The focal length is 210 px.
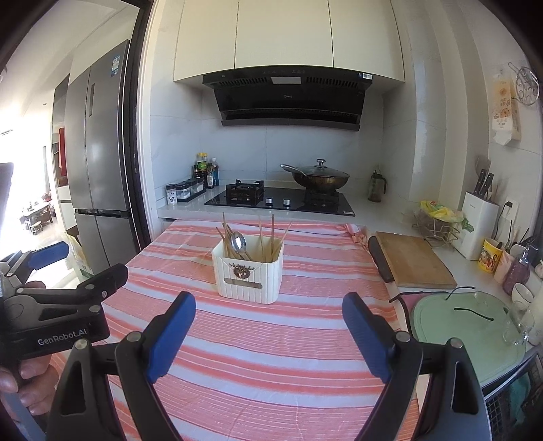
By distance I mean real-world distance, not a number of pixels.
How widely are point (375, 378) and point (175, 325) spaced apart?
1.297 ft

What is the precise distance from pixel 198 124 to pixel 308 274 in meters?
1.278

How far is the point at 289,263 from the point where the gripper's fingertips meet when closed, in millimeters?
541

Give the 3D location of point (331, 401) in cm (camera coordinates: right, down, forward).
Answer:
(11.1, 28.9, 26.3)

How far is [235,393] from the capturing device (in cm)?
28.3

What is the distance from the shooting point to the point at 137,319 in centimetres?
41.2

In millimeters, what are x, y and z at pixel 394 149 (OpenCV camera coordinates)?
(716, -483, 946)

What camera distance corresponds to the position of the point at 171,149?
1039 millimetres

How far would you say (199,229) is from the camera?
34.66 inches

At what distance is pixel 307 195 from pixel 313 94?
59.9 centimetres

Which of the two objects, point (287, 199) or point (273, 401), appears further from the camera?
point (287, 199)

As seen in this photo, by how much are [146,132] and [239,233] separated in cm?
75.3

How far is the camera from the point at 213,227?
35.44 inches

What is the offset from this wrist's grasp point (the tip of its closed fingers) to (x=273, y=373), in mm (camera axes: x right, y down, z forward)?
(10, 222, 197)

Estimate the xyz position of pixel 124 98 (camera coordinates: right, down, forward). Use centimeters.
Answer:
(-71.7, -67.9, 68.4)

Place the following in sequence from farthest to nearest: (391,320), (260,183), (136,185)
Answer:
1. (260,183)
2. (136,185)
3. (391,320)

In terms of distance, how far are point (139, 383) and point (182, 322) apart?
0.049m

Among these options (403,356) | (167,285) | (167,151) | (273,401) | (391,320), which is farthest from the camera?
(167,151)

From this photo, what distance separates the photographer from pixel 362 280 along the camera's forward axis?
1.856 feet

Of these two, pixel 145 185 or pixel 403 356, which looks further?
pixel 145 185

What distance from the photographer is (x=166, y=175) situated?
1045mm

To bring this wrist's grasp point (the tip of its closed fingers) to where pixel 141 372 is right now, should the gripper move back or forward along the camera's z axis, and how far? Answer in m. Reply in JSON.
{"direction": "back", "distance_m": 0.075}

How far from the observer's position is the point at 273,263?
0.450 m

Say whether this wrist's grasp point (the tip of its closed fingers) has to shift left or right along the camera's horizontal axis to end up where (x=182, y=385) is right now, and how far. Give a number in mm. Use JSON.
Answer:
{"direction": "left", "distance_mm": 156}

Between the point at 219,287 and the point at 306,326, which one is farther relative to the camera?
the point at 219,287

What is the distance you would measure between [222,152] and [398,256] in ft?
4.215

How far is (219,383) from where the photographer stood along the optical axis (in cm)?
30.0
